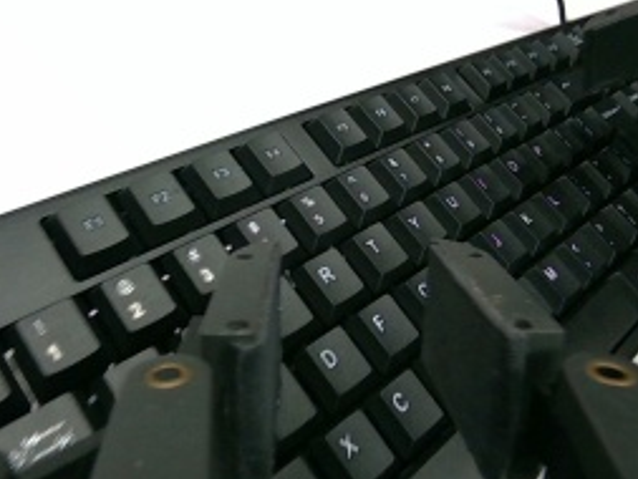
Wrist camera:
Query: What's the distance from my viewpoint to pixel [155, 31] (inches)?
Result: 8.3 inches
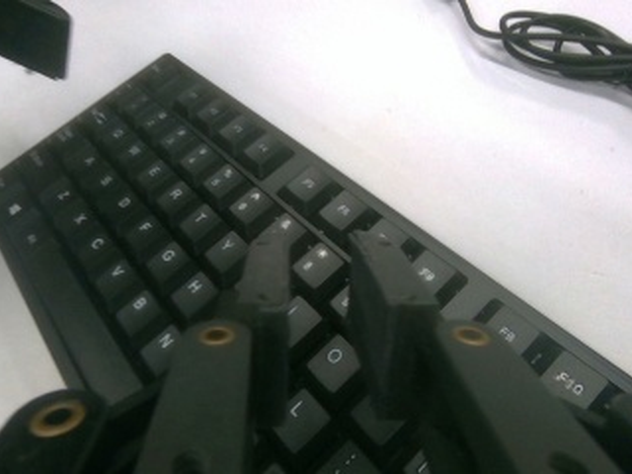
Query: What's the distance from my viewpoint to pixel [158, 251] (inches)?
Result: 6.4 inches
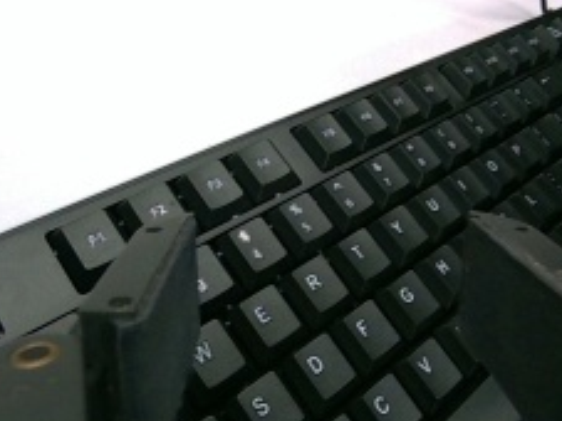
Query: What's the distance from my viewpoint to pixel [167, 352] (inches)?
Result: 3.2 inches
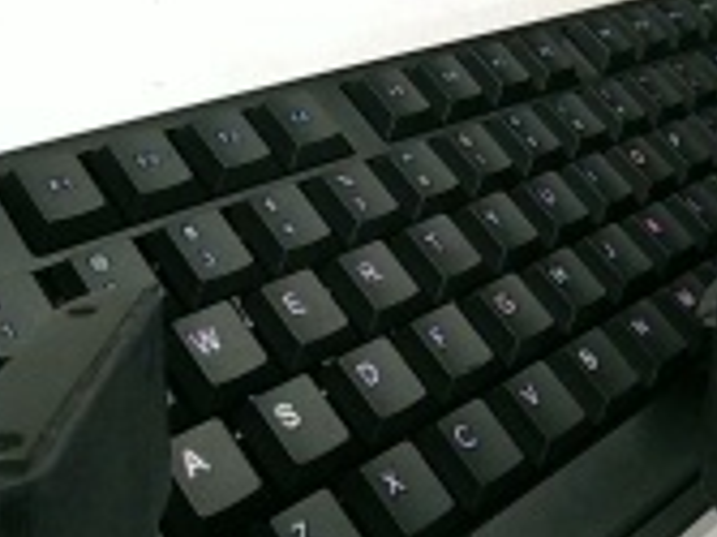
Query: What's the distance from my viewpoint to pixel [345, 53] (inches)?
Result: 10.4 inches
